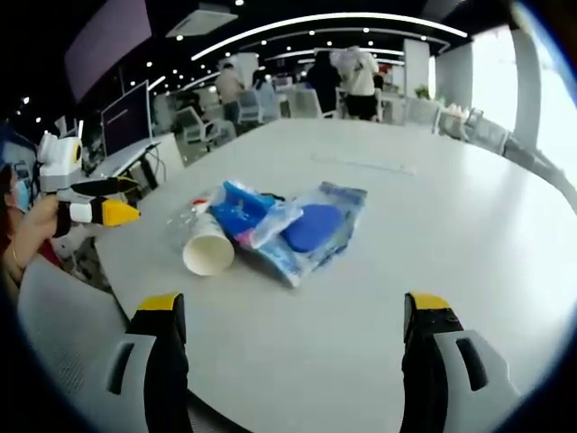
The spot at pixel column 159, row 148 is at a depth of one hundred fifty-one centimetres.
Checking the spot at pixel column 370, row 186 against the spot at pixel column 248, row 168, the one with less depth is the spot at pixel column 370, row 186.
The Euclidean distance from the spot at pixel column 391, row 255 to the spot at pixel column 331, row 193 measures sixteen centimetres.
